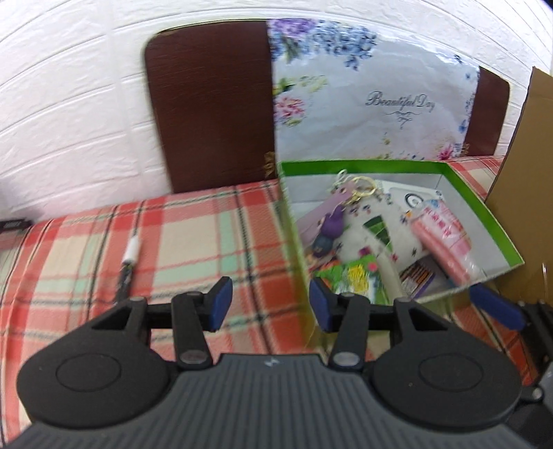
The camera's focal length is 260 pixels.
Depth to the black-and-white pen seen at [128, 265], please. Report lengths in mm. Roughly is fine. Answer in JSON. {"value_mm": 266}
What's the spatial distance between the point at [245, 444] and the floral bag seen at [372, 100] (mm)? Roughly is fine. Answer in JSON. {"value_mm": 432}
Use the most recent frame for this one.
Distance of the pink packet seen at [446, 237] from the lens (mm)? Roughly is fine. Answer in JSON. {"value_mm": 218}
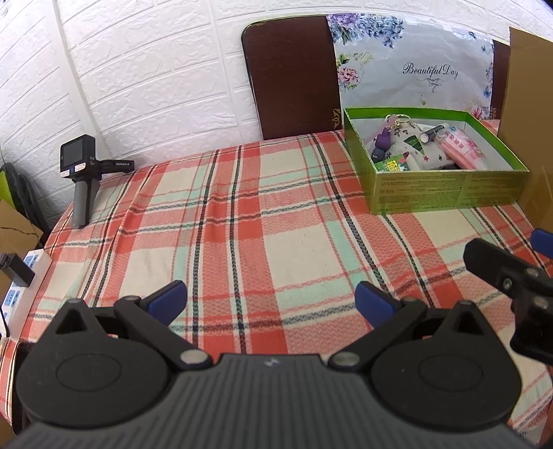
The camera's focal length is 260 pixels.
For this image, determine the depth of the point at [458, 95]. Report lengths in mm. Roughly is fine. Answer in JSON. {"value_mm": 443}
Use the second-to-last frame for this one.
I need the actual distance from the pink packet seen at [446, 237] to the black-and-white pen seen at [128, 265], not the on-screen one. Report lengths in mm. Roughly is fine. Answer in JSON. {"value_mm": 350}
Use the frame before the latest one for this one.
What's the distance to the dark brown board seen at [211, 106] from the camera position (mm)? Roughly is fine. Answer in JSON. {"value_mm": 314}
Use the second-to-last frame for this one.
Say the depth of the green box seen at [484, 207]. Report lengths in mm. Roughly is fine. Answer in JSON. {"value_mm": 256}
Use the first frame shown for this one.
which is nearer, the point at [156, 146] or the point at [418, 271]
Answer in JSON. {"value": "point at [418, 271]"}
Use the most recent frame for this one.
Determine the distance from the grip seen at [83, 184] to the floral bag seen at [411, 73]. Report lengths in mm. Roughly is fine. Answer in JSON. {"value_mm": 710}
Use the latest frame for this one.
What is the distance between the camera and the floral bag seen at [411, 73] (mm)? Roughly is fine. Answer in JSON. {"value_mm": 418}
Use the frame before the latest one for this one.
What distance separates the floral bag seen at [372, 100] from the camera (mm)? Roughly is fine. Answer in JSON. {"value_mm": 354}
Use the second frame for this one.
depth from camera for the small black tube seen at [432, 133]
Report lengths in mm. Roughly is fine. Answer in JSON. {"value_mm": 313}
